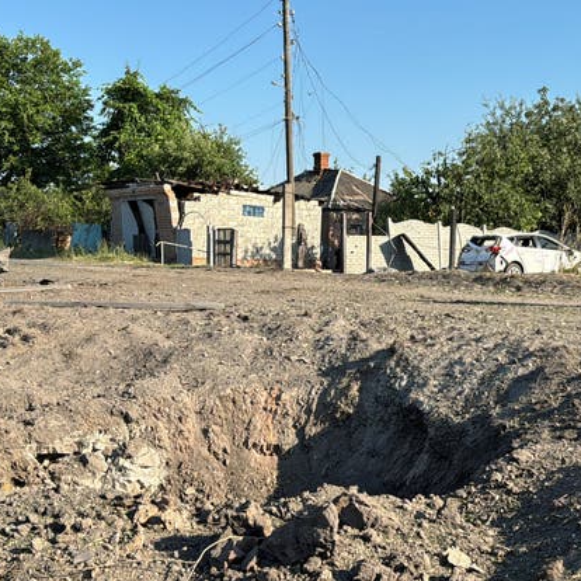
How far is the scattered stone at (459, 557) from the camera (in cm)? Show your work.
Opposite edges: (446, 550), (470, 567)
Real size ≈ 13.6 cm
Apparent size = √((470 - 446)² + (567 - 550)²) = 29 px
Focal length ≈ 790 px
Depth = focal length · real size / apparent size = 790 · 13.6 / 29 = 370.5 cm
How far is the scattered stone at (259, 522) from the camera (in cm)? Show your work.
Opposite edges: (246, 507), (271, 533)
Real size ≈ 18.8 cm
Apparent size = √((271 - 246)² + (533 - 507)²) = 36 px
Depth = focal length · real size / apparent size = 790 · 18.8 / 36 = 412.6 cm
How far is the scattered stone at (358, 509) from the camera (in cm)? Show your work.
Opposite edges: (337, 516), (379, 516)
Real size ≈ 20.5 cm
Apparent size = 379 - 337 = 42 px
Depth = focal length · real size / apparent size = 790 · 20.5 / 42 = 385.6 cm
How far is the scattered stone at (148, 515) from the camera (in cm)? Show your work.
Opposite edges: (132, 515), (165, 515)
Real size ≈ 18.9 cm
Apparent size = 165 - 132 = 33 px
Depth = focal length · real size / apparent size = 790 · 18.9 / 33 = 452.5 cm
